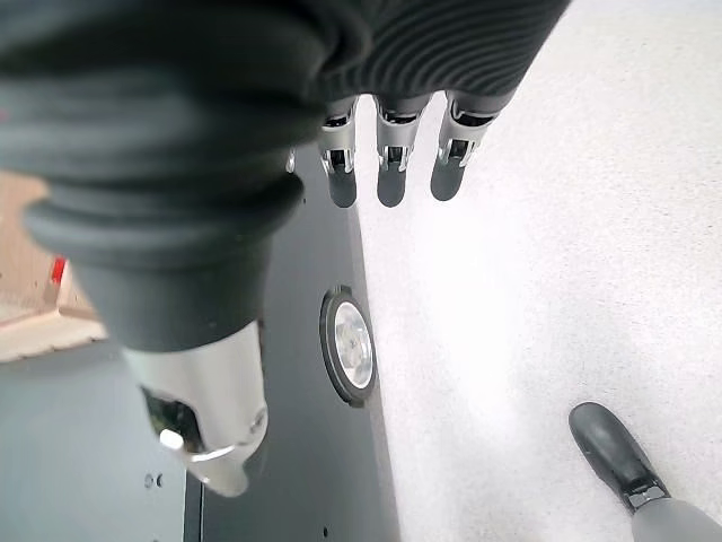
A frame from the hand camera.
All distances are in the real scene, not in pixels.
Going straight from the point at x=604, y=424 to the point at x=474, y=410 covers 16.8 centimetres.
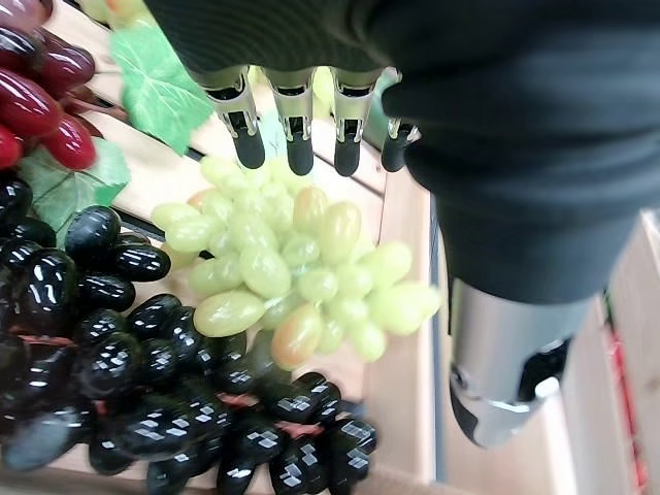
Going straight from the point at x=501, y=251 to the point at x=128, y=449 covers 14.8 centimetres.
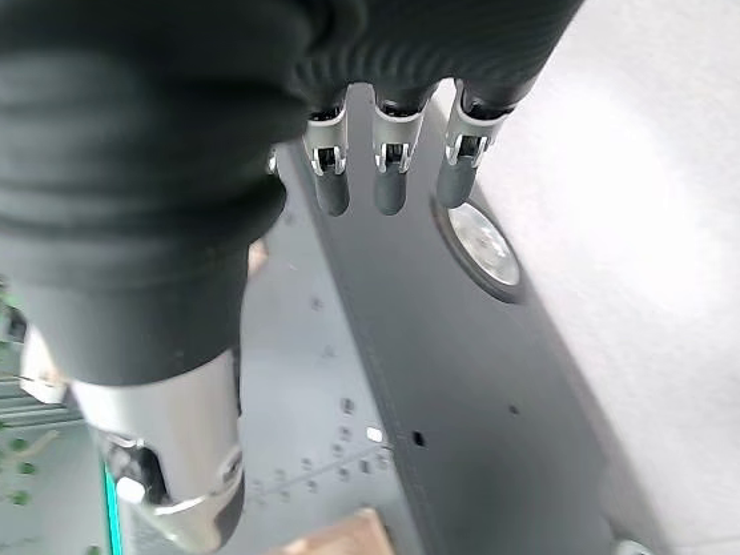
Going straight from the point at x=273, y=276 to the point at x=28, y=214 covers 35.5 centimetres.
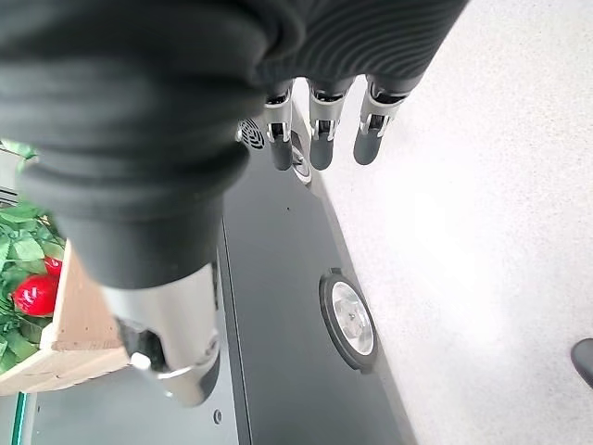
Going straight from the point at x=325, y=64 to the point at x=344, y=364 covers 47.2 centimetres.
